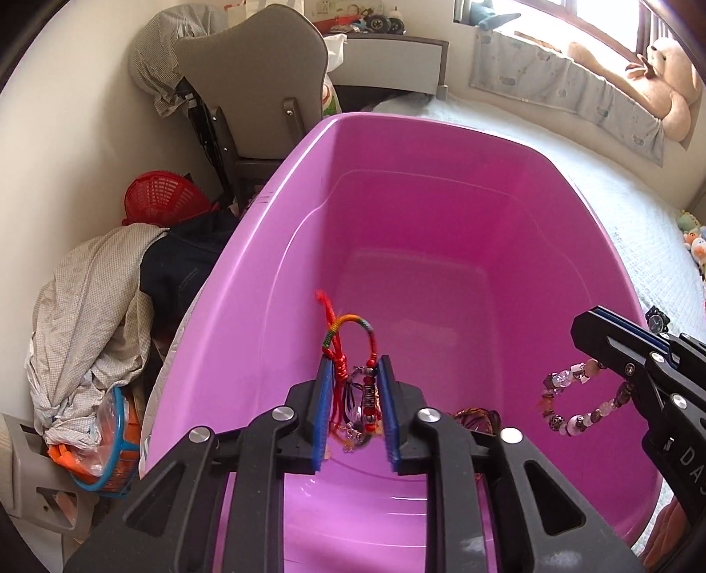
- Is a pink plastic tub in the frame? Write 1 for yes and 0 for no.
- 1
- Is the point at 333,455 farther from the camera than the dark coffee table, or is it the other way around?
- I don't see the dark coffee table anywhere in the frame.
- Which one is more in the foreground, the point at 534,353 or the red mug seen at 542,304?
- I can't tell, because I don't see any red mug.
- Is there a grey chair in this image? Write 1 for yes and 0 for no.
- 1
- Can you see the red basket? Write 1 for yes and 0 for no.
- 1
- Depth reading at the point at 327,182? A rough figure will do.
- Approx. 9 inches.
